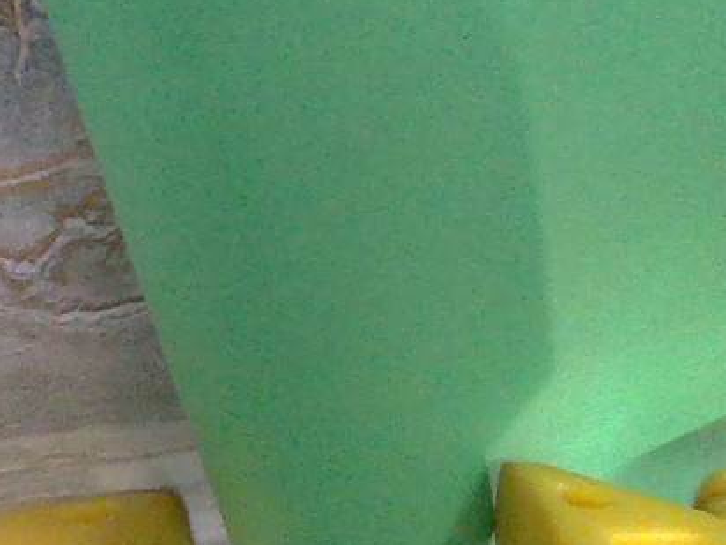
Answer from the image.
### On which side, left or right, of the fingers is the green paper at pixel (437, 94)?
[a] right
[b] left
[a]

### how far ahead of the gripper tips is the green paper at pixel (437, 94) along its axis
0.7 centimeters

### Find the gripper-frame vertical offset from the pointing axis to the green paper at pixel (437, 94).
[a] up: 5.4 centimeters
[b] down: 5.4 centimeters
[a]

